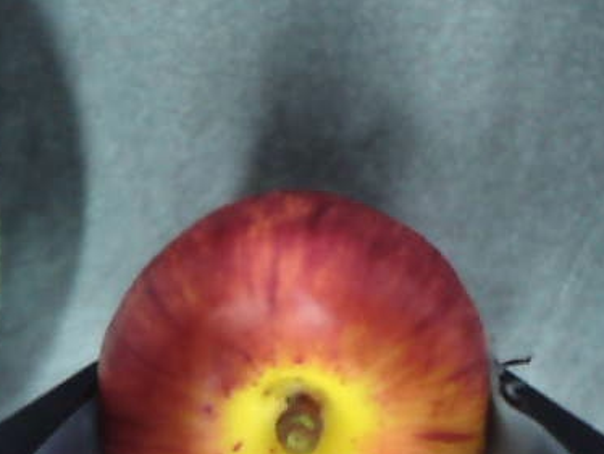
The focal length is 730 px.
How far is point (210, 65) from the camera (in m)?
0.17
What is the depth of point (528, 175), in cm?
17.1
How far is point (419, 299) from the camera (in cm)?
11.0
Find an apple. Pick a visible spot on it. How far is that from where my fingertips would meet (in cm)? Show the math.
Where the fingertips would meet: pixel (298, 380), depth ≈ 13.4 cm
Apple: pixel (294, 359), depth ≈ 10.6 cm
Ahead = object depth − fingertip depth = 10.6 − 13.4 = -2.8 cm
Right of the fingertips ≈ 0.0 cm
Down from the fingertips ≈ -0.8 cm
Distance = √(ahead² + right² + down²) = √((-2.8)² + 0.0² + (-0.8)²) = 2.9 cm
